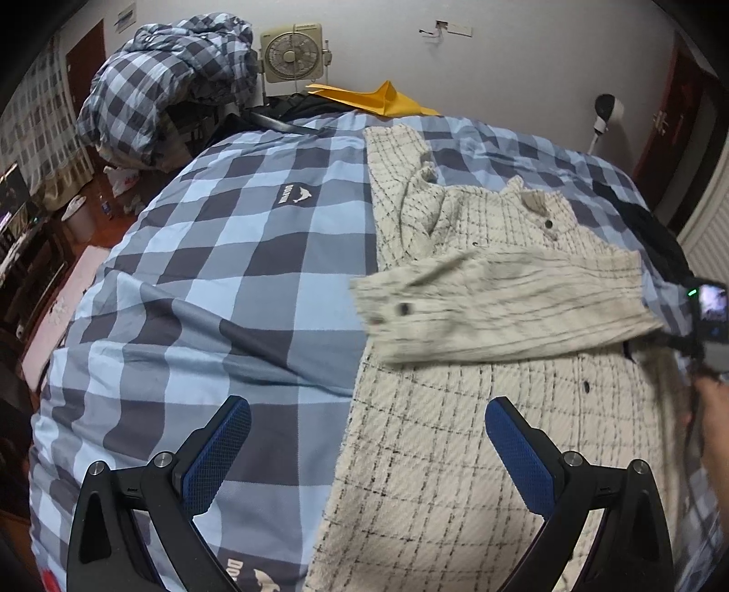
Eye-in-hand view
The segment joining the yellow cloth near (378, 98) and point (248, 295) has a length of 67 centimetres.
Of the yellow cloth near (378, 98) and point (235, 336), the camera is farther from the yellow cloth near (378, 98).
The range from the camera to point (248, 295) is 31 centimetres.
Point (301, 97) has a depth from the camera of 65 centimetres.
The camera's distance to point (499, 97) comes out to 133 centimetres.
Along the camera's viewing axis, point (248, 470) is 20 centimetres out.
Point (299, 332) is at a depth of 29 centimetres.
